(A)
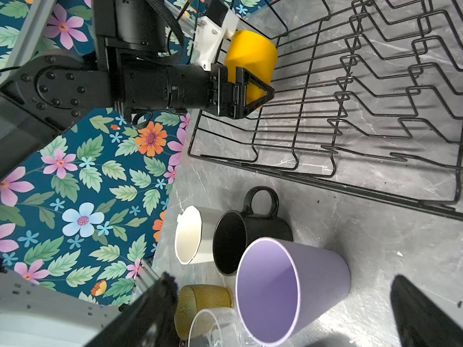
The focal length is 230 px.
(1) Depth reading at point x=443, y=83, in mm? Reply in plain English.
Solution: The range from the camera to point x=443, y=83 is 219 mm.
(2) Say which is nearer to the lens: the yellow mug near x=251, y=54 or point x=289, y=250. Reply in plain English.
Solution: Of point x=289, y=250 and the yellow mug near x=251, y=54, the one nearer the lens is point x=289, y=250.
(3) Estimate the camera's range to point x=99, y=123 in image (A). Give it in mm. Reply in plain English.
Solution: In camera coordinates, point x=99, y=123 in image (A) has a depth of 733 mm.
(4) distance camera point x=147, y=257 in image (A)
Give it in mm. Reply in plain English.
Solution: Point x=147, y=257 in image (A) sits 840 mm from the camera.
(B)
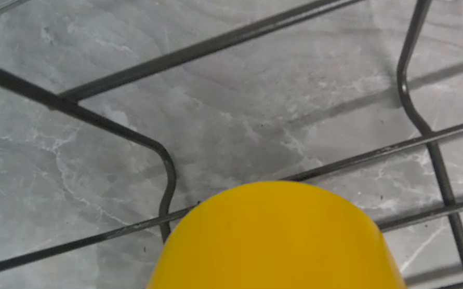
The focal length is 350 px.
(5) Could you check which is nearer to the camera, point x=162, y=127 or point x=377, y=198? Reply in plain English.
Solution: For point x=162, y=127 versus point x=377, y=198, closer to the camera is point x=377, y=198.
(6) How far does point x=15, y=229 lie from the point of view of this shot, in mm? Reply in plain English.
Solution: From where the picture was taken, point x=15, y=229 is about 189 mm away.
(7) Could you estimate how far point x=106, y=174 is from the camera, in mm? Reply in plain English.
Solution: Point x=106, y=174 sits 178 mm from the camera.
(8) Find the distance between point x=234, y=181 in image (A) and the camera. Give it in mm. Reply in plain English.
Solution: Relative to the camera, point x=234, y=181 in image (A) sits at a depth of 518 mm.
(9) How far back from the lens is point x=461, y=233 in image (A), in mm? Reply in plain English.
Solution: Relative to the camera, point x=461, y=233 in image (A) sits at a depth of 193 mm.
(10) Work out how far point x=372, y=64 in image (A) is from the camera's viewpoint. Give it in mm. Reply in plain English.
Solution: Point x=372, y=64 in image (A) lies at roughly 297 mm from the camera.
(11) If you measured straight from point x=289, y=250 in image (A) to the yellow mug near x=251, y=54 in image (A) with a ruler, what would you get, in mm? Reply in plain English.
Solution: From point x=289, y=250 in image (A) to the yellow mug near x=251, y=54 in image (A) it is 280 mm.
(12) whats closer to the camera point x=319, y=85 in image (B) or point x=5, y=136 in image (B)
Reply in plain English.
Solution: Of point x=319, y=85 in image (B) and point x=5, y=136 in image (B), the shallower in depth is point x=319, y=85 in image (B).
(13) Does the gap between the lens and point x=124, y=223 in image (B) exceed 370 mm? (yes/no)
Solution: No
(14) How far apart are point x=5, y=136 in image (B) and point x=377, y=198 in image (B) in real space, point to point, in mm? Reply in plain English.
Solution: Point x=5, y=136 in image (B) and point x=377, y=198 in image (B) sit about 187 mm from each other.
